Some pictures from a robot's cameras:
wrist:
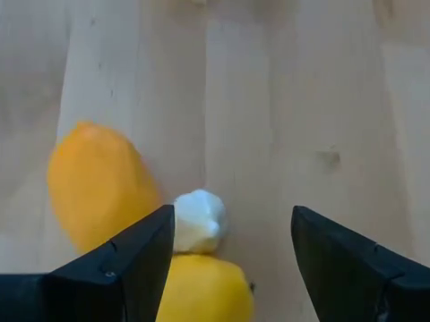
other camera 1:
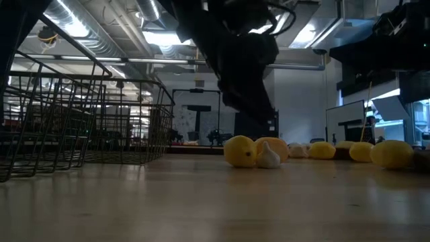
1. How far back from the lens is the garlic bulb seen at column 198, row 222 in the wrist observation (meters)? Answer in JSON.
{"estimate_m": 0.152}
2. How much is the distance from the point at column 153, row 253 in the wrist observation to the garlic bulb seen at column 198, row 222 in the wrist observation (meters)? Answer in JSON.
{"estimate_m": 0.079}
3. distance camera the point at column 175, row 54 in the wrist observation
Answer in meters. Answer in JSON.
{"estimate_m": 0.203}
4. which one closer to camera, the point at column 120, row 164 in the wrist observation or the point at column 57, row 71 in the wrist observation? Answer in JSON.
{"estimate": "point at column 120, row 164 in the wrist observation"}
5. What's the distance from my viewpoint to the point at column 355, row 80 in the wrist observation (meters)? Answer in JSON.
{"estimate_m": 0.220}
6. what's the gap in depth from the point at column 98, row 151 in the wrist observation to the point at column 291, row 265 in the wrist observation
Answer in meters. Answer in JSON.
{"estimate_m": 0.043}
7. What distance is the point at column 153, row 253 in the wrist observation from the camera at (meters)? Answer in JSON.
{"estimate_m": 0.074}
